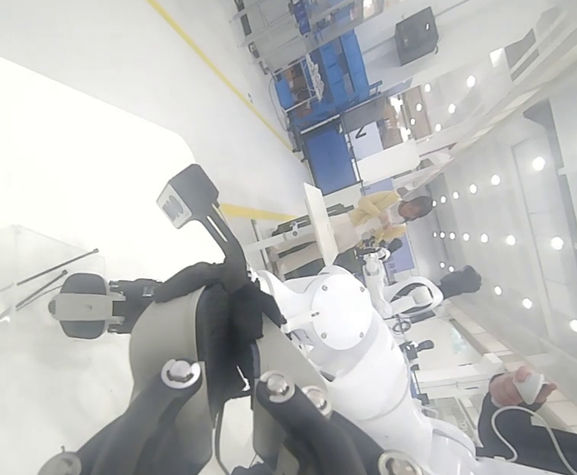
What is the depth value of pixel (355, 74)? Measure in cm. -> About 567.8 cm.
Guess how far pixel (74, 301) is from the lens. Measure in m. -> That's 0.245 m.
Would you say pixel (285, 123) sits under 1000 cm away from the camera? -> yes
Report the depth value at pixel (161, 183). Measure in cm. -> About 59.2 cm from the camera.
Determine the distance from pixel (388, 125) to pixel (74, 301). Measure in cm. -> 677.7 cm
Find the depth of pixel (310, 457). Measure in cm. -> Somewhere near 7.0 cm.
